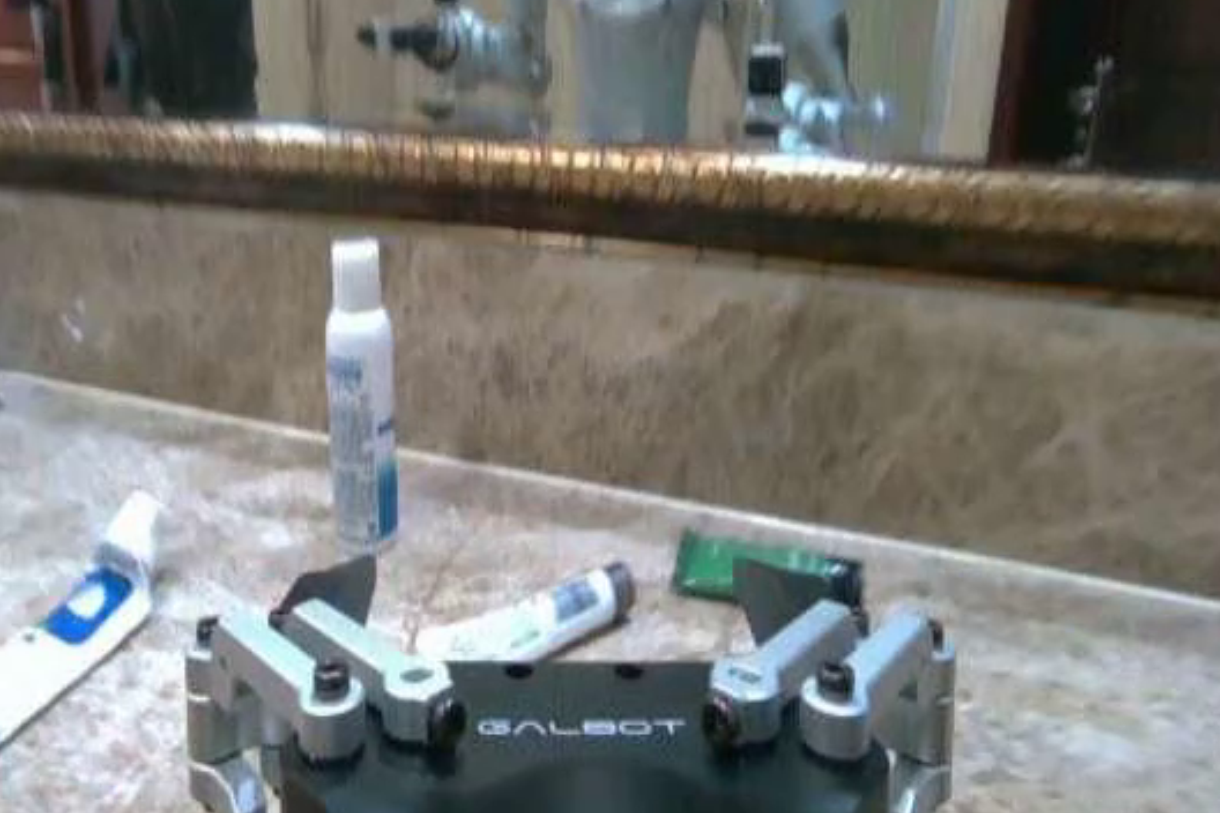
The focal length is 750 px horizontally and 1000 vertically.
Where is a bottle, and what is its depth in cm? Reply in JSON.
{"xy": [359, 331], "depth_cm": 42.7}
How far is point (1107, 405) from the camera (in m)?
0.422
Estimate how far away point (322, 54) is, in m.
2.143
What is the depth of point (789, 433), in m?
0.482
